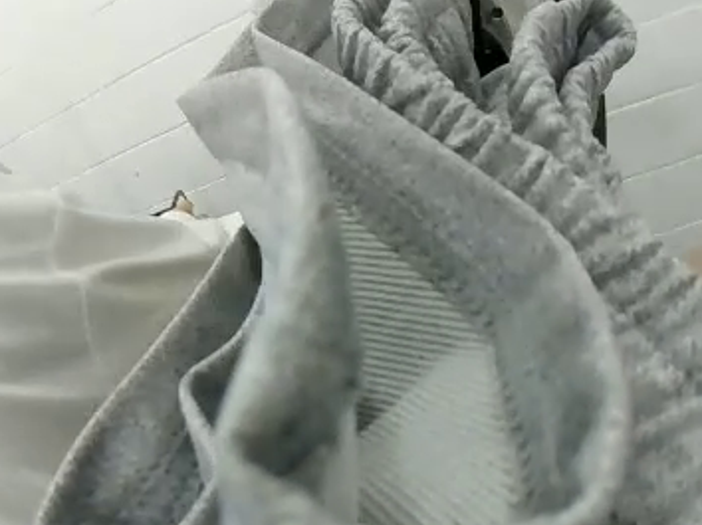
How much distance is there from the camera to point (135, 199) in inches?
78.63

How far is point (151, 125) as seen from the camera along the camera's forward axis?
186.5 cm

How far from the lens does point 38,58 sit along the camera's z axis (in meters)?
1.78

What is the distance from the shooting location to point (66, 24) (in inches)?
67.81

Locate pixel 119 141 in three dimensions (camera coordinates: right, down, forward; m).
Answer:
(-0.633, -0.342, 1.902)

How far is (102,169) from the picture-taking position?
1961 mm

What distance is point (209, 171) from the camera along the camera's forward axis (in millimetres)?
1924

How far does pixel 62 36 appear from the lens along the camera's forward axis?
68.50 inches

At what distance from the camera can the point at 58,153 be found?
1.95 m

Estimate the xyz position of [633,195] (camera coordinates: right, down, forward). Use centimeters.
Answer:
(76.0, -18.2, 182.3)

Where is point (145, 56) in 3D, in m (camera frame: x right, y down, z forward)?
(-0.518, -0.541, 1.757)

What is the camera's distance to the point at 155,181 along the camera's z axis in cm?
195.8
